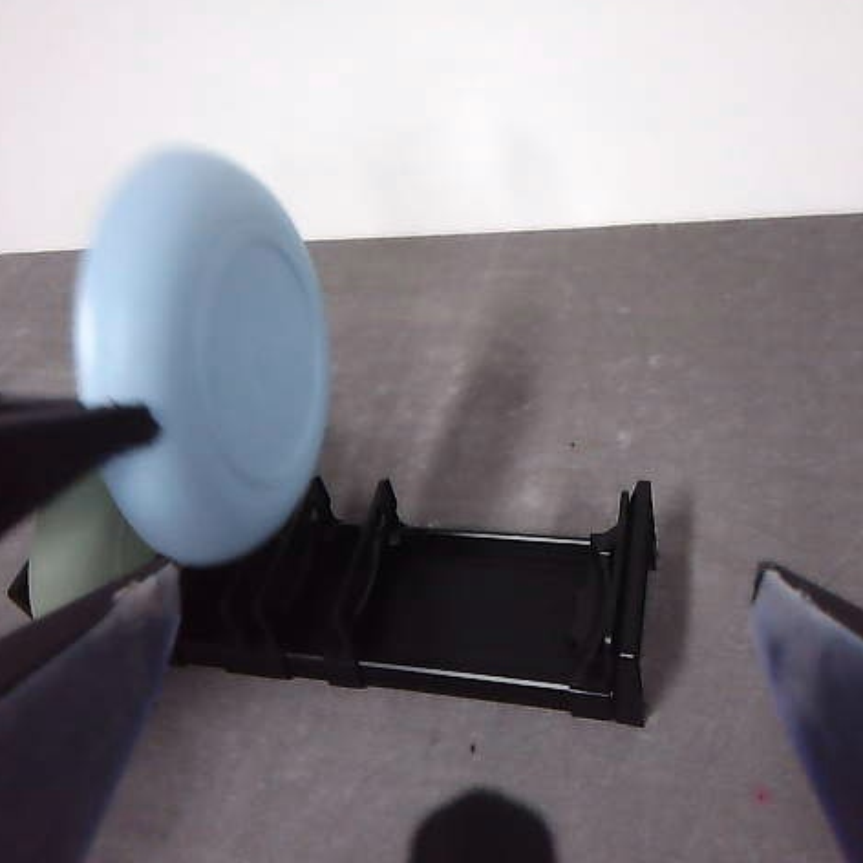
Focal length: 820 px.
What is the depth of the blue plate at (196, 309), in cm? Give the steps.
Physical span ≈ 19.7 cm
Opposite edges: (178, 150), (226, 561)
Span in pixels = √((226 - 178)² + (561 - 150)²) = 414 px
Depth = focal length · physical span / span in pixels = 820 · 19.7 / 414 = 39.0 cm
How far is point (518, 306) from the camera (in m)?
0.763
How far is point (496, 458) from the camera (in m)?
0.640
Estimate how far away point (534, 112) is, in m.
0.762
